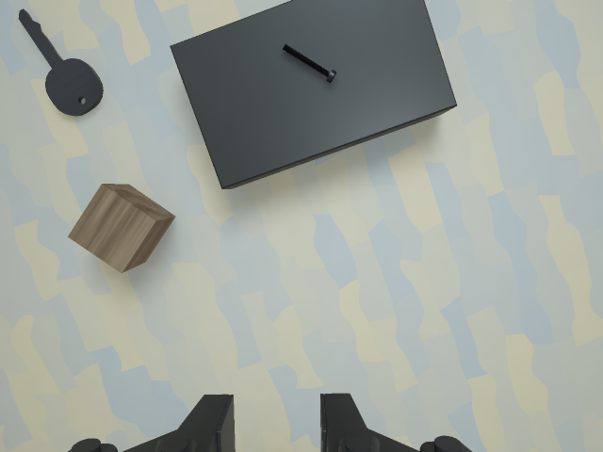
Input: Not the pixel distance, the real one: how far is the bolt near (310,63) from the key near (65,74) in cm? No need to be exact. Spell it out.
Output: Thirteen centimetres
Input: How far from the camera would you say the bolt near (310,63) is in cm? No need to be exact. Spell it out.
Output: Twenty centimetres
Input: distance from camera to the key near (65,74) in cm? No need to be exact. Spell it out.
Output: Twenty-three centimetres
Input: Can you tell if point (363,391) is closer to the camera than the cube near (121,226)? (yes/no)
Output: No
